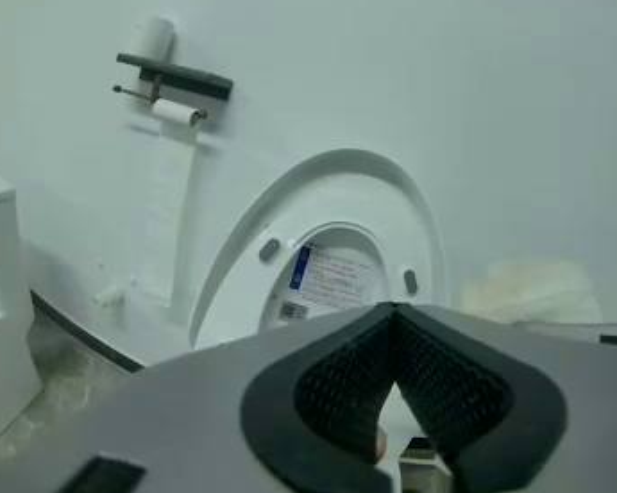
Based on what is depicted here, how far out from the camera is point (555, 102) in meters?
0.40

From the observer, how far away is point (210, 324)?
43.3 centimetres

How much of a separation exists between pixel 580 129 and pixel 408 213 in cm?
54.5

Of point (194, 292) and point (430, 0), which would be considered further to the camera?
point (194, 292)

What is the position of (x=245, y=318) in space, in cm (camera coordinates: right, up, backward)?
(-9.6, -11.1, -43.4)

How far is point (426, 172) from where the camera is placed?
539 millimetres

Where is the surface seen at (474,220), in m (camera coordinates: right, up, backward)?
(0.387, 0.046, -0.556)

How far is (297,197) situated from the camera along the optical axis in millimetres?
458

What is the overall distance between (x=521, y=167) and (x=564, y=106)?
0.21 metres

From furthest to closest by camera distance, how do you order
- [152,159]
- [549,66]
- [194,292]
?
[194,292]
[152,159]
[549,66]

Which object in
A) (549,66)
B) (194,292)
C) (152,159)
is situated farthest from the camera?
(194,292)

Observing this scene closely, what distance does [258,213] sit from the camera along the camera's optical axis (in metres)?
0.44

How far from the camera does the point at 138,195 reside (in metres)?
0.71

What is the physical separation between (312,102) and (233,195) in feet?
0.93

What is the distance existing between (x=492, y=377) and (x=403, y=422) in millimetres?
545

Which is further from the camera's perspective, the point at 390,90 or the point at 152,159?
the point at 152,159

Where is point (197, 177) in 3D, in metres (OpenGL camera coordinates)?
(-0.274, 0.155, -0.654)

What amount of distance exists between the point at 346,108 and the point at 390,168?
8.31 inches

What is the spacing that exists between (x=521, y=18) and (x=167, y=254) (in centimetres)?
104.5

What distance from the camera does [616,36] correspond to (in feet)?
0.88

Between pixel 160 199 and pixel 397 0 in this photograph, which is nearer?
pixel 397 0

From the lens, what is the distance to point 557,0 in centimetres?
29.4

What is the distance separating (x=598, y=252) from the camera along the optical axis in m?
0.51
